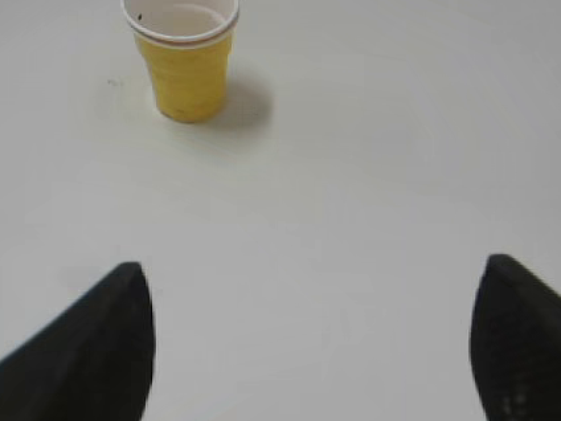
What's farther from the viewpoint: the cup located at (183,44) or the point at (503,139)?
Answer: The point at (503,139).
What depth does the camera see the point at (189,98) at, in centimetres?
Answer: 42.2 cm.
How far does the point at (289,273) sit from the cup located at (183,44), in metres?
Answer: 0.146 m.
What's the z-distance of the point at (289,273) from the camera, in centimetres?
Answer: 37.7 cm.
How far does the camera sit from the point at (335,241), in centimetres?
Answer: 39.0 cm.
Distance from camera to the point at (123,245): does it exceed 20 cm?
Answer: Yes.
